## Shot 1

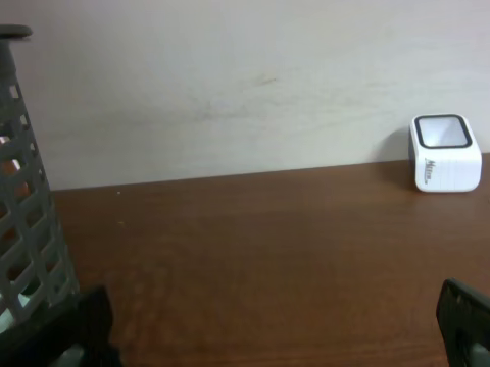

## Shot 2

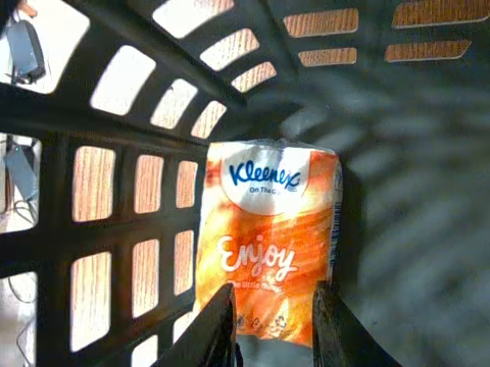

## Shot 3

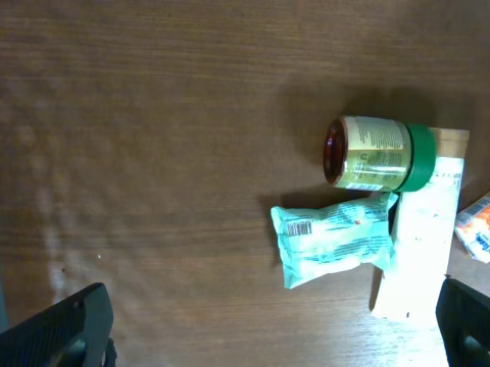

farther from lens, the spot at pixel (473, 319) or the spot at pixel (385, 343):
the spot at pixel (385, 343)
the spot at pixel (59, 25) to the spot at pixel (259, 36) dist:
18.4 centimetres
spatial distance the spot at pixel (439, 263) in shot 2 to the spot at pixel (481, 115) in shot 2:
6.3 centimetres
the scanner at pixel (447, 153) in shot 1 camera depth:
45.8 centimetres
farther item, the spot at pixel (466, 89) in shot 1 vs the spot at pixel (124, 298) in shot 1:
the spot at pixel (466, 89) in shot 1
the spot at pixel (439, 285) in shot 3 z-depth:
33.0 centimetres
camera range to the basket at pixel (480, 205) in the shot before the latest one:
12.5 centimetres
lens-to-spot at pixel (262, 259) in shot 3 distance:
34.9 centimetres
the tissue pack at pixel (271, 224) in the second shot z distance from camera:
12.1 centimetres
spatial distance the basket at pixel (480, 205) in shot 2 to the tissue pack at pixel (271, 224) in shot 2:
8.6 centimetres
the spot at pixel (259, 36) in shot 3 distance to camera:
32.3 centimetres
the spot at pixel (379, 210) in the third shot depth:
31.2 centimetres
